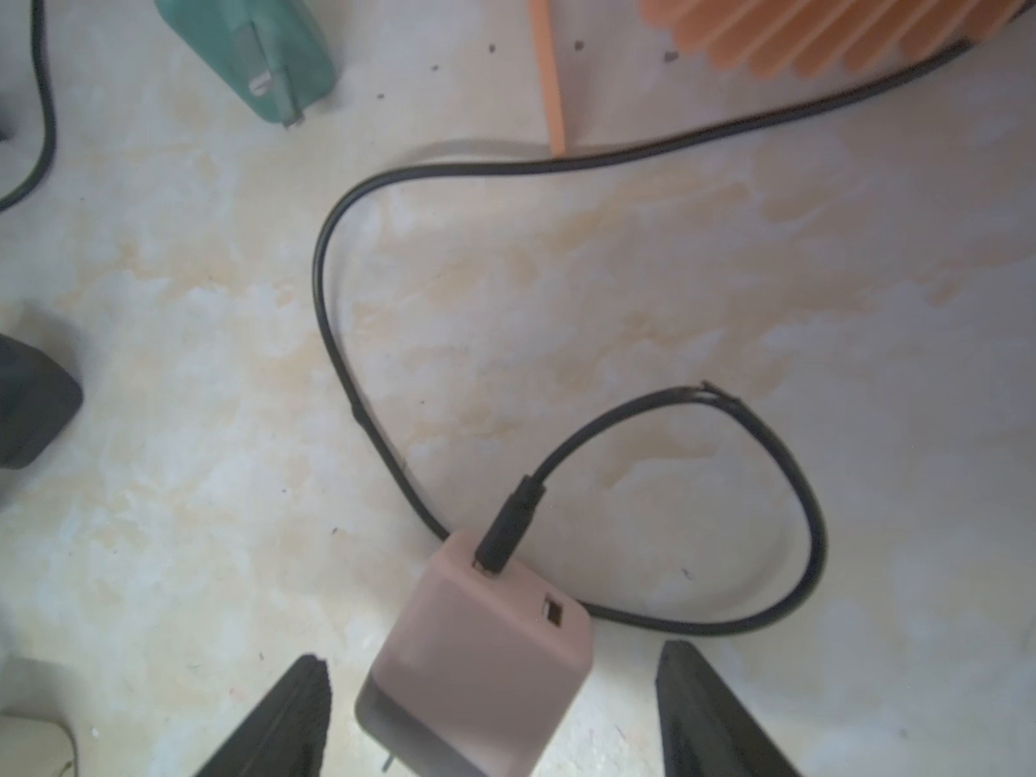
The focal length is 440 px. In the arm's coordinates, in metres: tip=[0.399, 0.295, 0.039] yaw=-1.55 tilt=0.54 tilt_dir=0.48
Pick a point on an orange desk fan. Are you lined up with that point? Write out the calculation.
Orange desk fan: pixel (767, 36)
Going straight down, the gripper lands at: (507, 621)
Error right in the image ≈ 0.056 m
Error up in the image ≈ 0.125 m
Image right, in the arm's axes = (cos(yaw), sin(yaw)) = (cos(-1.55), sin(-1.55)) = (0.021, -1.000)
Image up, in the arm's axes = (-sin(yaw), cos(yaw)) = (1.000, 0.021)
Move = error right × image right + error up × image up = 0.056 × (0.021, -1.000) + 0.125 × (1.000, 0.021) = (0.126, -0.053) m
New position = tip + move = (0.399, 0.295) + (0.126, -0.053) = (0.525, 0.242) m
Distance to move = √(0.126² + (-0.053)²) = 0.137 m
Lined up (within 0.02 m)? 0.137 ≥ 0.02, so no
